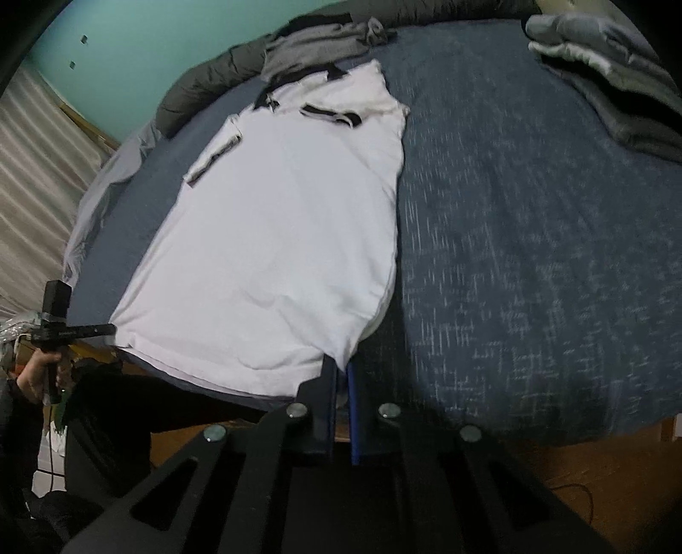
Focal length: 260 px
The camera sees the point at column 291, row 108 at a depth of 16.5 in.
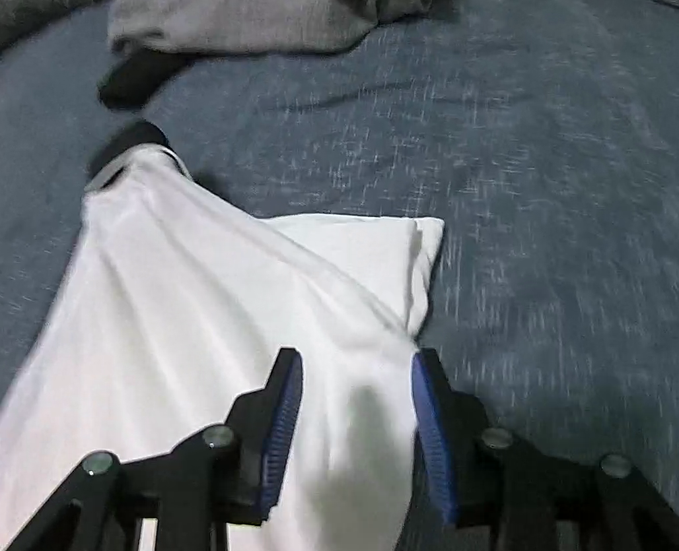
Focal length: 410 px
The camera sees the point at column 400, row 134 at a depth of 10.0 in.
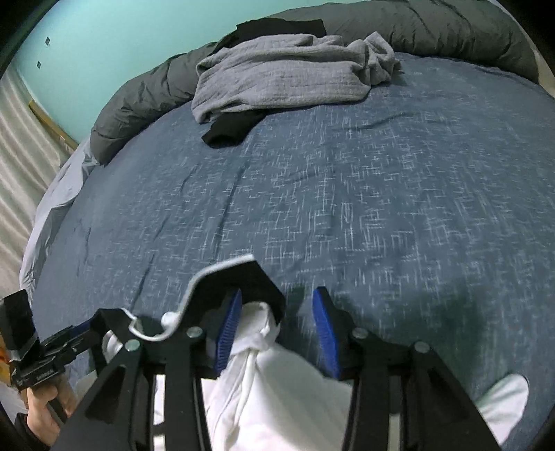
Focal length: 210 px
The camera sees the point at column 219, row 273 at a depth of 4.5 in.
